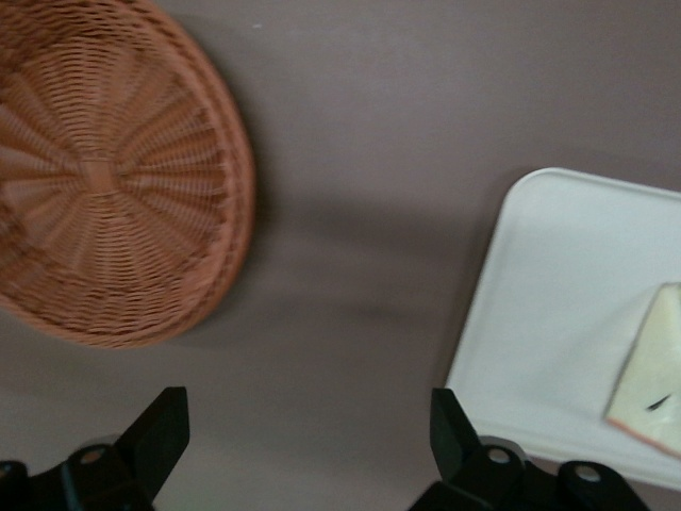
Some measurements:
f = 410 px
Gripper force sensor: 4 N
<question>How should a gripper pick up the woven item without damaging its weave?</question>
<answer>Grip it gently by the rim and avoid squeezing hard.</answer>
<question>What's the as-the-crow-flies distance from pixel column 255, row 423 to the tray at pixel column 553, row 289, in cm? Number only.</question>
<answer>32.0</answer>
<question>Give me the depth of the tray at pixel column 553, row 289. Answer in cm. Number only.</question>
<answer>35.5</answer>
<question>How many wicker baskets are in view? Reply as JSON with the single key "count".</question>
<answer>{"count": 1}</answer>
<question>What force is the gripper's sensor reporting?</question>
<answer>The gripper force sensor reads 4 N.</answer>
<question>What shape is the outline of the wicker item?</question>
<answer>It is round.</answer>
